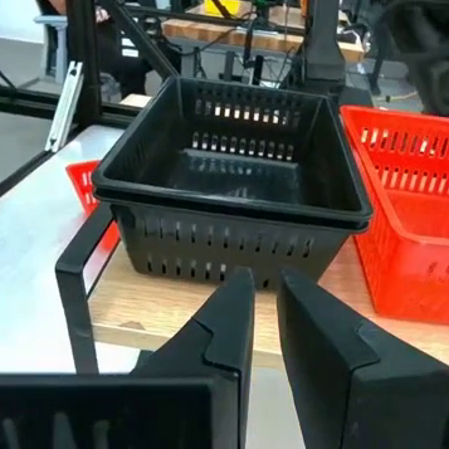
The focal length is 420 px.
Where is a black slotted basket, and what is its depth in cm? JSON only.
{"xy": [228, 182], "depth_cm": 28.5}
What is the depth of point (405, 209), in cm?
29.3
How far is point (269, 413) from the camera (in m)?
0.314
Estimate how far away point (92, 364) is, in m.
0.188
